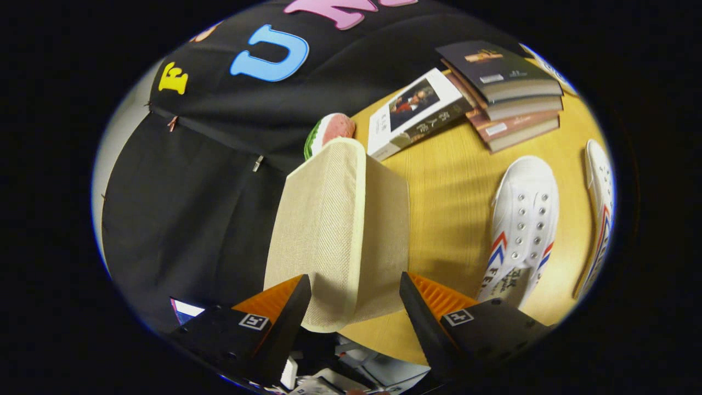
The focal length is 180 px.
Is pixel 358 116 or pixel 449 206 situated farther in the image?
pixel 358 116

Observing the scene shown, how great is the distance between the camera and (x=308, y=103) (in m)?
0.70

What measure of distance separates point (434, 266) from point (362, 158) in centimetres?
21.9

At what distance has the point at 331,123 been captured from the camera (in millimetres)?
529

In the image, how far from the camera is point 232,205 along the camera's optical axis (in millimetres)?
901

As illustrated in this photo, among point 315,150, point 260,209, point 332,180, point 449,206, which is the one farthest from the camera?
point 260,209

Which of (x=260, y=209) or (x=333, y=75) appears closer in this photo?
(x=333, y=75)

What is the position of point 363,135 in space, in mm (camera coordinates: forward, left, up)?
(568, -24, 270)

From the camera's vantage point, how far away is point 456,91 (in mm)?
216

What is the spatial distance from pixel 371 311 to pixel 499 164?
32.0cm

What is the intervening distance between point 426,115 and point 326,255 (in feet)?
1.02

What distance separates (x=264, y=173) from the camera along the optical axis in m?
1.08

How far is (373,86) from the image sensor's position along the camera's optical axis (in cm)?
59.0

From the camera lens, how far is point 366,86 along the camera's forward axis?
1.949ft

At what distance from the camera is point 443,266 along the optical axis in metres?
0.25

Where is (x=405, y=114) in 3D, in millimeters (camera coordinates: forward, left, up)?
(337, -105, 226)

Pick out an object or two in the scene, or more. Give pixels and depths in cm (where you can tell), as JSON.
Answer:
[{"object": "wooden table", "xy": [449, 181], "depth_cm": 28.6}, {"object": "white book", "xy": [417, 109], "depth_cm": 30.4}, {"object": "white lace-up shoe", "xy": [524, 219]}]

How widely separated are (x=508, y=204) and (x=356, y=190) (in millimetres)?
186
